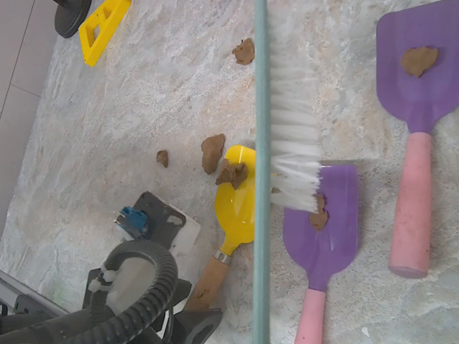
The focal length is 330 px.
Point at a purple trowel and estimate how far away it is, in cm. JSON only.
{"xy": [440, 25], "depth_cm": 25.5}
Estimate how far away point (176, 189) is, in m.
0.405
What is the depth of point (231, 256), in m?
0.336
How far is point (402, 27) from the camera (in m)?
0.269
